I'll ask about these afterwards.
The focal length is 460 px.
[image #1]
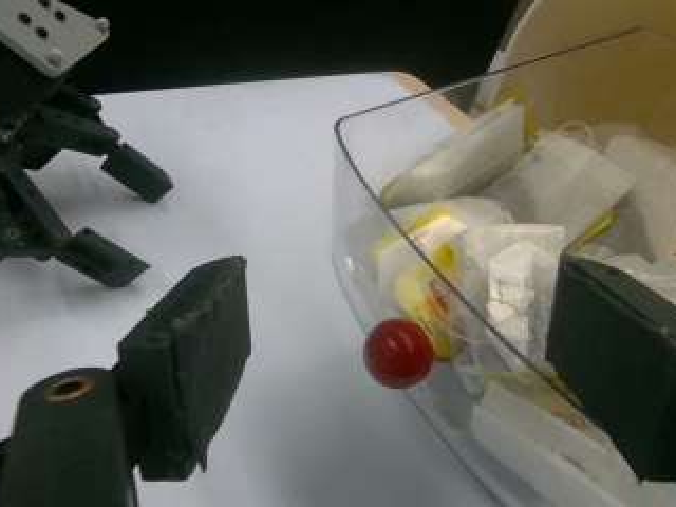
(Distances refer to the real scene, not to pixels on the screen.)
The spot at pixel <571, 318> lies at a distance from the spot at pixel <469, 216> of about 6 centimeters.
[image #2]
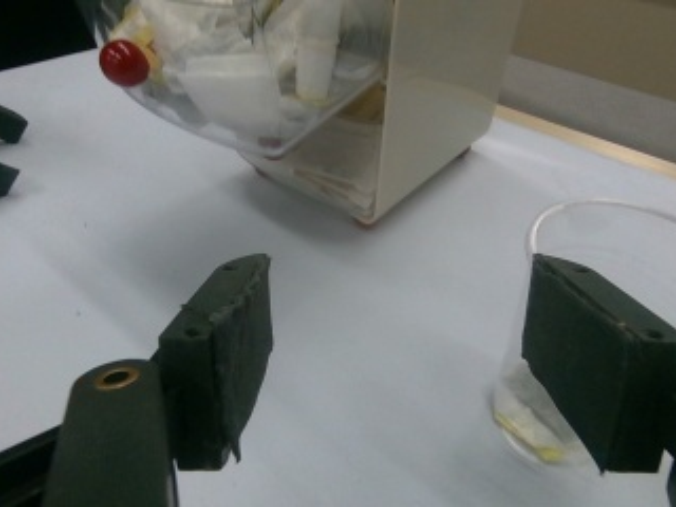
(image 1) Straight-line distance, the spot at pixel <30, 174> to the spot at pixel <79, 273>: 10 centimeters.
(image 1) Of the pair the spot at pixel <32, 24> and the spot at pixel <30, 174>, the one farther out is the spot at pixel <30, 174>.
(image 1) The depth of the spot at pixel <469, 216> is 13 centimeters.
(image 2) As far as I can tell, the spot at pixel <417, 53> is 22 centimeters from the camera.
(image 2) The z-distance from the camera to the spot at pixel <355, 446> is 20 centimeters.
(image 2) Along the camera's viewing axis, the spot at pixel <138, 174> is 34 centimeters out.
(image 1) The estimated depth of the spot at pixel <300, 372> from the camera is 24 centimeters.
